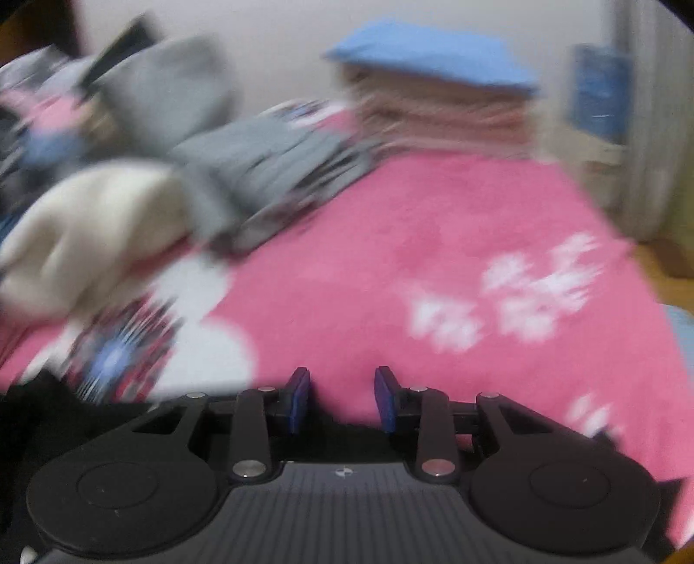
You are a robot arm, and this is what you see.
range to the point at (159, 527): 0.036 m
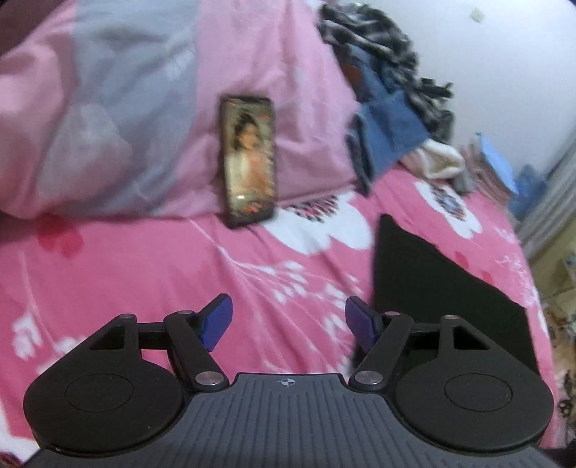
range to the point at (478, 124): 1.423 m
